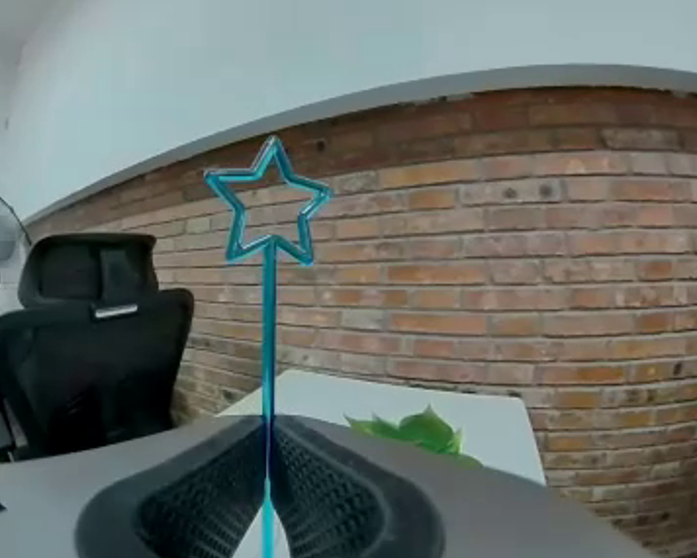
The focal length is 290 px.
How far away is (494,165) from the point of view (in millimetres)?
661

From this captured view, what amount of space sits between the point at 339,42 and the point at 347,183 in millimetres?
342

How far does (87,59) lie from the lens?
2.802 feet

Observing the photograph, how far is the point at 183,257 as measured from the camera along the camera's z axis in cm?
93.8

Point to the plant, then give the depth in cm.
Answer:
(414,429), 33.0 cm

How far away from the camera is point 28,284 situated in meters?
0.378

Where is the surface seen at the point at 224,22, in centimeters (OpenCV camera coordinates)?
(-31.6, -76.1, 65.3)

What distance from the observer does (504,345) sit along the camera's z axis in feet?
2.264

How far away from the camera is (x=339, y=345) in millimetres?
801

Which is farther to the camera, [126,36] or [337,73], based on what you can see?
[126,36]

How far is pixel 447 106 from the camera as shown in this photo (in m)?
0.669

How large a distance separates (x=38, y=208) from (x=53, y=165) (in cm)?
33.5

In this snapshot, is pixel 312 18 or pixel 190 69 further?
pixel 190 69

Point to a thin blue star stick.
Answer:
(269,369)

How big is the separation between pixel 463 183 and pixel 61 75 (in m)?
1.994

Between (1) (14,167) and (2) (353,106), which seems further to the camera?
(1) (14,167)

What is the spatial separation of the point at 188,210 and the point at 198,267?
20.8 cm

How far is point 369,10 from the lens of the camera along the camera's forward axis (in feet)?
1.828

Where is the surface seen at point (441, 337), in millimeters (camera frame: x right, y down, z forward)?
(228, 140, 730)
